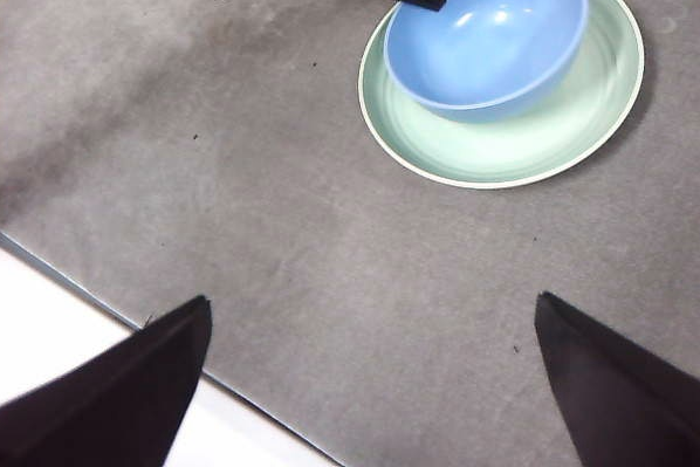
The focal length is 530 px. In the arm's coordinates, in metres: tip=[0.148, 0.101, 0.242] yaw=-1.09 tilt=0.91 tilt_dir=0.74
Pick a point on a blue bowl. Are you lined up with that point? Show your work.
Blue bowl: at (479, 60)
Going straight down, the gripper lands at: (492, 409)
Error right in the image ~ 0.018 m, ignoring height (the point only appears left of the landing spot because of the viewpoint)
Error up in the image ~ 0.250 m
Image right, in the arm's axes = (cos(yaw), sin(yaw)) = (cos(-1.09), sin(-1.09)) = (0.462, -0.887)
Image up, in the arm's axes = (-sin(yaw), cos(yaw)) = (0.887, 0.462)
Move = error right * image right + error up * image up = 0.018 * (0.462, -0.887) + 0.250 * (0.887, 0.462) = (0.230, 0.100) m
Goal = tip + move = (0.148, 0.101) + (0.230, 0.100) = (0.378, 0.201) m
Length of the move = sqrt(0.230**2 + 0.100**2) = 0.251 m
Lined up (within 0.02 m)? 0.251 >= 0.02, so no
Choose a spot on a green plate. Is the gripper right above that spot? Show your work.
Green plate: at (526, 148)
Going straight down, the gripper lands at: (492, 409)
Error right in the image ~ 0.042 m
Error up in the image ~ 0.167 m
Image right, in the arm's axes = (cos(yaw), sin(yaw)) = (cos(-1.09), sin(-1.09)) = (0.462, -0.887)
Image up, in the arm's axes = (-sin(yaw), cos(yaw)) = (0.887, 0.462)
Move = error right * image right + error up * image up = 0.042 * (0.462, -0.887) + 0.167 * (0.887, 0.462) = (0.168, 0.040) m
Goal = tip + move = (0.148, 0.101) + (0.168, 0.040) = (0.316, 0.141) m
Length of the move = sqrt(0.168**2 + 0.040**2) = 0.173 m
Lined up (within 0.02 m)? 0.173 >= 0.02, so no
